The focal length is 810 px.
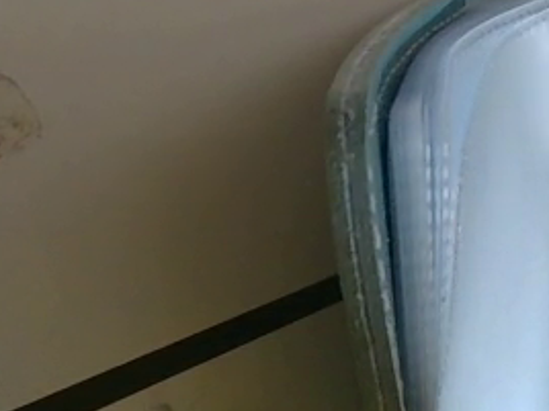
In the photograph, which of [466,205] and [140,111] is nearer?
[140,111]

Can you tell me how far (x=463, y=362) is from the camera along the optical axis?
0.11m

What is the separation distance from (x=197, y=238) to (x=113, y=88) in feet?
0.07

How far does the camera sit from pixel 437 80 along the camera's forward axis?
97mm

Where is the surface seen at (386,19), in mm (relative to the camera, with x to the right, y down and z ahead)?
(15, -25, 106)

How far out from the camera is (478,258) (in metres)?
0.11

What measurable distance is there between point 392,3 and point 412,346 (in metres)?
0.05

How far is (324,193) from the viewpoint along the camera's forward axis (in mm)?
105

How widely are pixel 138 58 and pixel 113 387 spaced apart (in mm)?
35

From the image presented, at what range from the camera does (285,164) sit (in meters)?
0.10

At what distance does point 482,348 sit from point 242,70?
0.178 ft

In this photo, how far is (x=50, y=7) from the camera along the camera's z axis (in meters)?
0.08

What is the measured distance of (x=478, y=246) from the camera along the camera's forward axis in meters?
0.11

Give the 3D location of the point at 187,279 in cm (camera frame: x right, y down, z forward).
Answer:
(-1.0, 0.8, 9.5)

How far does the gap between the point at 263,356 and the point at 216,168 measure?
25mm

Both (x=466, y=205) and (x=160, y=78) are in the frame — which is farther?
(x=466, y=205)

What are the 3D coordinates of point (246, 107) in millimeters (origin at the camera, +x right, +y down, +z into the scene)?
(-3, -11, 95)

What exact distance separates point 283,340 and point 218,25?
4.1 centimetres

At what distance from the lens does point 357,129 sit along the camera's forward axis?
0.267 ft

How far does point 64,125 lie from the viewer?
0.08 meters
